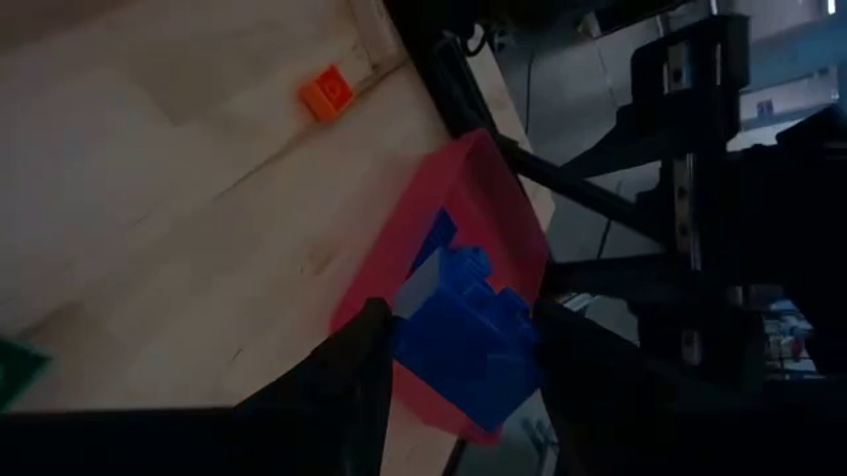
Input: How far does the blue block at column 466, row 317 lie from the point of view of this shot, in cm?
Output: Around 9.1 cm.
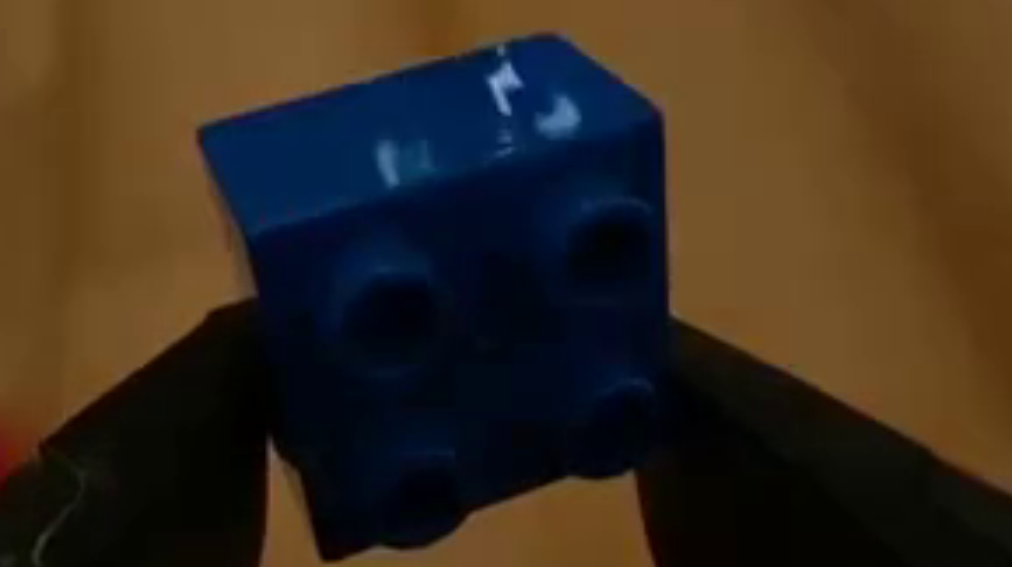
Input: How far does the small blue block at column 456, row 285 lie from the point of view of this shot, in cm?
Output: Around 8.8 cm.
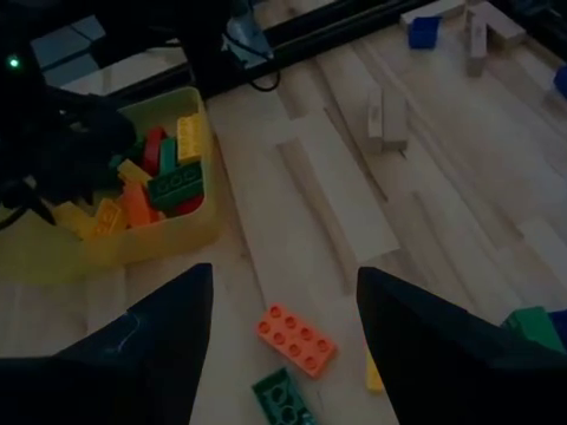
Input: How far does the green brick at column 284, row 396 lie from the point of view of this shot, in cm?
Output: Around 29.0 cm.
